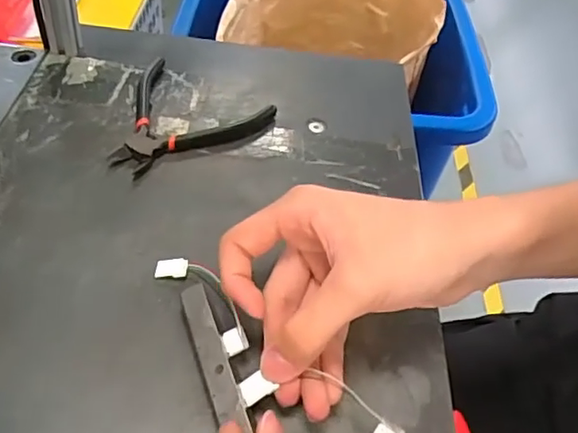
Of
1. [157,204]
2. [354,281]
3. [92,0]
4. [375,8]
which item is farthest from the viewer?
[375,8]

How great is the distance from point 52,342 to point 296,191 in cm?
14.7

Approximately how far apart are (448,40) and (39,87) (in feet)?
2.210

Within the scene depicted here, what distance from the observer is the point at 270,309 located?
293 mm

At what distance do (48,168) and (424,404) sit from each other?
10.50 inches

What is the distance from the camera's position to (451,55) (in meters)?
0.885

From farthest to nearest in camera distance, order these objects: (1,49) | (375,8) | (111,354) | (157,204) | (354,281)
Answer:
1. (375,8)
2. (1,49)
3. (157,204)
4. (111,354)
5. (354,281)

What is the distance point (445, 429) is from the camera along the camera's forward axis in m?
0.289

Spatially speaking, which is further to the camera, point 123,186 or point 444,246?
point 123,186

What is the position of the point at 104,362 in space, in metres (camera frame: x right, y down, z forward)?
(-0.094, 0.074, 0.290)

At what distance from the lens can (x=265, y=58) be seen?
470 millimetres

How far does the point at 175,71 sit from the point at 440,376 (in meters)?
0.299

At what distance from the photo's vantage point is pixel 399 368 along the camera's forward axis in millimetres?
306

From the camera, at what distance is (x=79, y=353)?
11.45 inches

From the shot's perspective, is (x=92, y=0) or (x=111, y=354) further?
(x=92, y=0)

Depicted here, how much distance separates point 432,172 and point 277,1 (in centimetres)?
38.6

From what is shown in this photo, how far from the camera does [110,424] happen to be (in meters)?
0.272

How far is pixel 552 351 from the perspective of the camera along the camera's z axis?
46.7 centimetres

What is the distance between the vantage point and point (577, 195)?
307mm

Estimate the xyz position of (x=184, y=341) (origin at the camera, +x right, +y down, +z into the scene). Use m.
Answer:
(-0.056, 0.066, 0.303)

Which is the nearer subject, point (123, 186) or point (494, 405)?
point (123, 186)

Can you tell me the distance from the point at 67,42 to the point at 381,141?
0.261 metres

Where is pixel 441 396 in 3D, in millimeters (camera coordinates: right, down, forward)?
(77, 91, 300)
